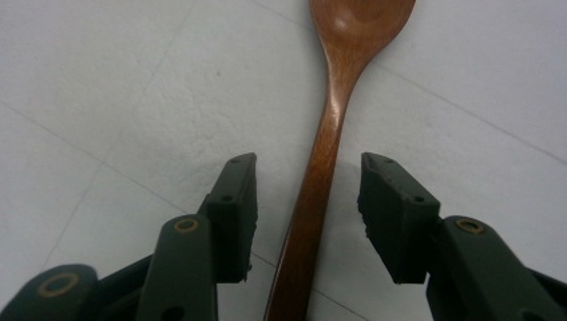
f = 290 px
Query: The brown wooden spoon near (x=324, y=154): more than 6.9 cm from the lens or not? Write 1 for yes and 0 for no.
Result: 1
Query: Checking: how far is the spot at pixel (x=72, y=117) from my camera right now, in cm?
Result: 12.7
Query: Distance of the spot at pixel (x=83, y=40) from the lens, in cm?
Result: 12.7
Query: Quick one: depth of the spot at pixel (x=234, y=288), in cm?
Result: 12.2
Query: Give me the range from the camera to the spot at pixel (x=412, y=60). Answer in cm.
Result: 12.1
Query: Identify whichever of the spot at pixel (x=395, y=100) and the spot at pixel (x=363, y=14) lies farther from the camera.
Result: spot at pixel (x=395, y=100)
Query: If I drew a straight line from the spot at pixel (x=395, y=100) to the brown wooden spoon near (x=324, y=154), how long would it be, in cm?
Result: 3.9
